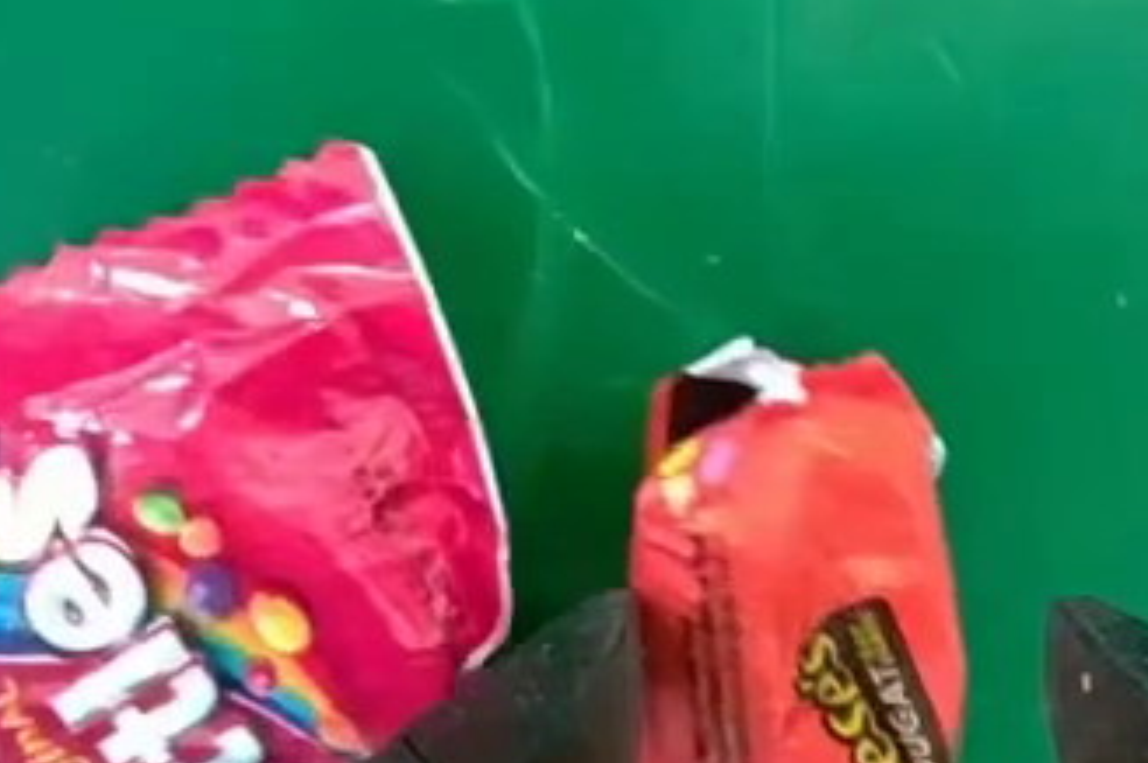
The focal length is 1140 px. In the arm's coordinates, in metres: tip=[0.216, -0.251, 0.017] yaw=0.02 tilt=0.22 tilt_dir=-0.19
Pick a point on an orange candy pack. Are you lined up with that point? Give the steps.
Orange candy pack: at (792, 568)
Where the gripper would land: (849, 642)
Error right in the image ≈ -0.008 m
Error up in the image ≈ 0.012 m
Image right, in the arm's axes = (cos(yaw), sin(yaw)) = (cos(0.02), sin(0.02)) = (1.000, 0.020)
Image up, in the arm's axes = (-sin(yaw), cos(yaw)) = (-0.020, 1.000)
Move = error right × image right + error up × image up = -0.008 × (1.000, 0.020) + 0.012 × (-0.020, 1.000) = (-0.008, 0.012) m
Goal = tip + move = (0.216, -0.251) + (-0.008, 0.012) = (0.208, -0.239) m
Distance to move = √((-0.008)² + 0.012²) = 0.014 m
Lined up (within 0.02 m)? 0.014 < 0.02, so yes
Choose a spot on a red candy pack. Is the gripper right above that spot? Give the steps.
Red candy pack: at (92, 551)
Where the gripper would land: (849, 642)
Error right in the image ≈ -0.066 m
Error up in the image ≈ 0.014 m
Image right, in the arm's axes = (cos(yaw), sin(yaw)) = (cos(0.02), sin(0.02)) = (1.000, 0.020)
Image up, in the arm's axes = (-sin(yaw), cos(yaw)) = (-0.020, 1.000)
Move = error right × image right + error up × image up = -0.066 × (1.000, 0.020) + 0.014 × (-0.020, 1.000) = (-0.066, 0.013) m
Goal = tip + move = (0.216, -0.251) + (-0.066, 0.013) = (0.150, -0.238) m
Distance to move = √((-0.066)² + 0.013²) = 0.067 m
Lined up (within 0.02 m)? 0.067 ≥ 0.02, so no
